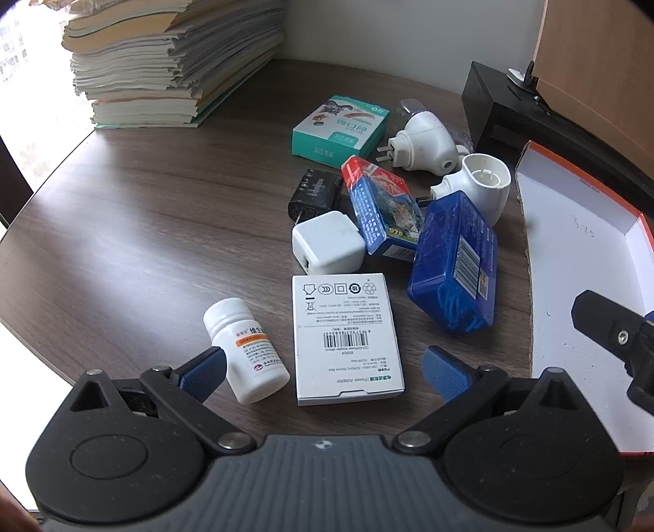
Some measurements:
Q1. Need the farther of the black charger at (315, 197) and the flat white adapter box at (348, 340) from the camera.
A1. black charger

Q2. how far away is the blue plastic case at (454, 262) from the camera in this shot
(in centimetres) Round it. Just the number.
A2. 17

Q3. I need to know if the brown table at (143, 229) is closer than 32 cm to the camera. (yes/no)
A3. Yes.

